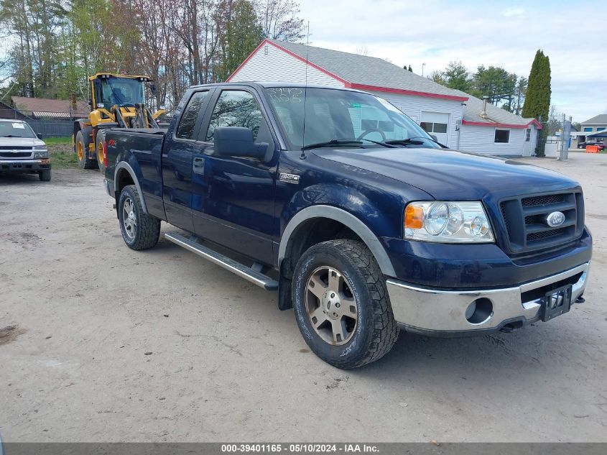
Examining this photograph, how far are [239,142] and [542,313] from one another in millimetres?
2411

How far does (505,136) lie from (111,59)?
28924 millimetres

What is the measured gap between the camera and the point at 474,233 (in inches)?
113

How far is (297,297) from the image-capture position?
3.65 m

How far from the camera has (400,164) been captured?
10.8 ft

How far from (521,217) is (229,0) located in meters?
32.5

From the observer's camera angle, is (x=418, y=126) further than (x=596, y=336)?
Yes

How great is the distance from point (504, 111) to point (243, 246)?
39.4m

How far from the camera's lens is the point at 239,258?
225 inches

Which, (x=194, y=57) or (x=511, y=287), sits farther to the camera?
(x=194, y=57)

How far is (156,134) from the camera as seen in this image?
5.62m

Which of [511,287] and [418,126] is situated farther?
[418,126]

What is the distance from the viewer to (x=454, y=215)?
287 cm

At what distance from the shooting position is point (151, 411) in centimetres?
294

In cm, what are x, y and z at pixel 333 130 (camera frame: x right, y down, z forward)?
(25, -82, 412)

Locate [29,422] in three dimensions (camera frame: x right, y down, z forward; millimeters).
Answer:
(-1583, 1123, 2816)

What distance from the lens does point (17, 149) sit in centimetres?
1308

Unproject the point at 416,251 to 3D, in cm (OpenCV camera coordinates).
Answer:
(66, 14, 282)

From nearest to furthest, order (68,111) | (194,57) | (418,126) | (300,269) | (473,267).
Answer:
(473,267) < (300,269) < (418,126) < (194,57) < (68,111)

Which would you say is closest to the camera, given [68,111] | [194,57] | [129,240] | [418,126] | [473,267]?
[473,267]

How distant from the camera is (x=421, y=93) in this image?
24.7 meters

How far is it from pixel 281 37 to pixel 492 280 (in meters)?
35.5

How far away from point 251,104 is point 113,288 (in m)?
2.43
